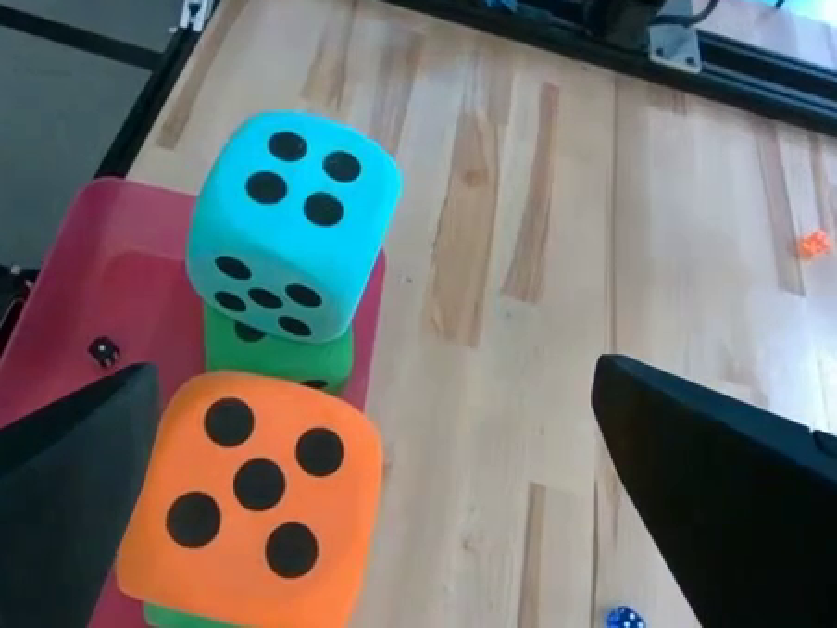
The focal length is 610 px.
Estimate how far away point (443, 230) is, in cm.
45.6
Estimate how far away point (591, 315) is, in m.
0.442
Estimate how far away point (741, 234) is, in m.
0.502
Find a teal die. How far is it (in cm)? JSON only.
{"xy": [291, 212], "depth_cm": 24.9}
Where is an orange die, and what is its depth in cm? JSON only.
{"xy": [254, 499], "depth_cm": 19.5}
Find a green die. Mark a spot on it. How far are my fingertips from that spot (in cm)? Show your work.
Where the fingertips would meet: at (391, 395), depth ≈ 10.9 cm
Green die: at (282, 354), depth ≈ 30.5 cm
Forward = object depth - fingertip depth = 30.5 - 10.9 = 19.6 cm
Right of the fingertips ≈ -3.6 cm
Down from the fingertips ≈ 1.3 cm
Distance = sqrt(forward^2 + right^2 + down^2) = sqrt(19.6^2 + (-3.6)^2 + 1.3^2) = 20.0 cm
